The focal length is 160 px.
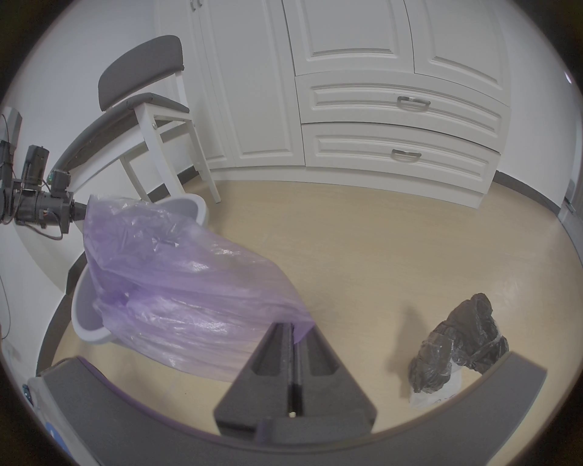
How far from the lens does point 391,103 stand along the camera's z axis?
361 mm

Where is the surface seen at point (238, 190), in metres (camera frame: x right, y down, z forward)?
(-0.275, -0.221, 0.771)

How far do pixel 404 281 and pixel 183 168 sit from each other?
4.773ft

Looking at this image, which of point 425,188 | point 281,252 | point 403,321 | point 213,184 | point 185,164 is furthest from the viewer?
point 185,164

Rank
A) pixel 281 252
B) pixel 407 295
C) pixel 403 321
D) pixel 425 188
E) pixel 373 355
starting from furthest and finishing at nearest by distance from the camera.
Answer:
pixel 425 188, pixel 281 252, pixel 407 295, pixel 403 321, pixel 373 355

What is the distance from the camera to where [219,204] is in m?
0.69

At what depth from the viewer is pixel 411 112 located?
1.145ft

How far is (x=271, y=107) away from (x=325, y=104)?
218 millimetres

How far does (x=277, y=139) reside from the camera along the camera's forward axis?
0.62 metres

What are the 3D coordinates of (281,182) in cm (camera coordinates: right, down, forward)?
(-5.0, -25.4, 76.6)

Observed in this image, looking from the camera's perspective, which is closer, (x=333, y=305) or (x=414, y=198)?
(x=333, y=305)

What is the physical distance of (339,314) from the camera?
27.6cm

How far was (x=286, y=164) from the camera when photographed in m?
0.69

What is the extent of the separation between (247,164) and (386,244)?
734mm

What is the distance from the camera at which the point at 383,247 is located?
1.244 feet

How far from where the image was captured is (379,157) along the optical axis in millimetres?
506

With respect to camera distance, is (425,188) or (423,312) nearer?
(423,312)

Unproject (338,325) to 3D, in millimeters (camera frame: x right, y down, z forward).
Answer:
(87, 170, 261)

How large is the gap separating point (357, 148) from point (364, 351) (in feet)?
2.02

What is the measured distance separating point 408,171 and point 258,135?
0.64 m

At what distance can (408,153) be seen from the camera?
0.44 metres

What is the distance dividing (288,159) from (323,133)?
0.645 ft
